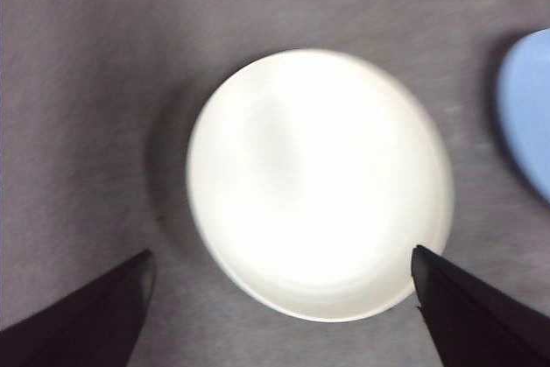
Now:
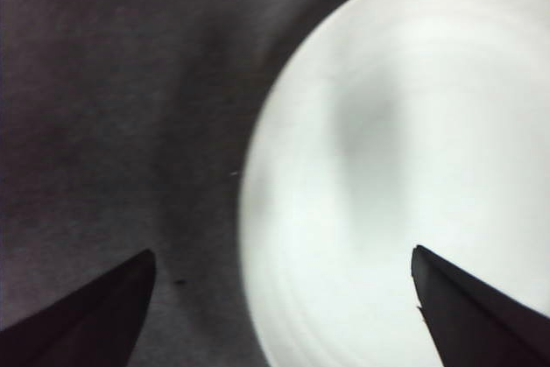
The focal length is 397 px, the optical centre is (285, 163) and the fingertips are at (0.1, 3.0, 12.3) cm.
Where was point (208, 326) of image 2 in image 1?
[177, 242]
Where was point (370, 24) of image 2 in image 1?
[258, 79]
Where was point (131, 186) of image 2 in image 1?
[133, 166]
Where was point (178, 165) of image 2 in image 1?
[157, 157]
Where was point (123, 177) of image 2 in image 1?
[129, 162]
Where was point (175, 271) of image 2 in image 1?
[158, 211]
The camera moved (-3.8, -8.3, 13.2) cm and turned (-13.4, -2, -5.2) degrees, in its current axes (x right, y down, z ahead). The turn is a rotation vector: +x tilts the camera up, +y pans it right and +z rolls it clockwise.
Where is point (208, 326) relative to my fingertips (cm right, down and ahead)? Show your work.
Match in image 1: (177, 242)
Lens distortion: small
Without the rotation = (177, 242) rotated by (13.4, 2, 5.2) degrees = (191, 139)
Shift in y = 139 − 326 = -187 px
Pixels from centre = 139 − 163 = -24 px
Depth = (focal length × move down − pixels from centre × move ahead) / shift = (397 × (-8.3) − (-24) × 13.2) / (-187) = (-3295.1 − (-316.8)) / (-187) = -2978.3 / (-187) = 15.9 cm
Right of the camera = (x − centre x) × depth / focal length = (208 − 285) × 15.9 / 397 = -3.1 cm
Down from the camera = (y − centre y) × depth / focal length = (326 − 163) × 15.9 / 397 = 6.5 cm
From the fingertips = (right, down, depth) − fingertips = (-3.1, 6.5, 15.9) − (0.1, 3.0, 12.3) = (-3.2, 3.5, 3.6) cm
Would the fingertips close on that exact spot? no
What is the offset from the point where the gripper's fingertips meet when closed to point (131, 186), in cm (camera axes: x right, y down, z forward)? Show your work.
Match in image 1: (133, 166)
Lens distortion: small
Without the rotation = (133, 166) rotated by (13.4, 2, 5.2) degrees = (149, 59)
Shift in y = 59 − 186 = -127 px
Pixels from centre = 59 − 163 = -104 px
Depth = (focal length × move down − pixels from centre × move ahead) / shift = (397 × (-8.3) − (-104) × 13.2) / (-127) = (-3295.1 − (-1372.8)) / (-127) = -1922.3 / (-127) = 15.1 cm
Right of the camera = (x − centre x) × depth / focal length = (131 − 285) × 15.1 / 397 = -5.9 cm
Down from the camera = (y − centre y) × depth / focal length = (186 − 163) × 15.1 / 397 = 0.9 cm
From the fingertips = (right, down, depth) − fingertips = (-5.9, 0.9, 15.1) − (0.1, 3.0, 12.3) = (-6.0, -2.1, 2.8) cm
Would the fingertips close on that exact spot? no
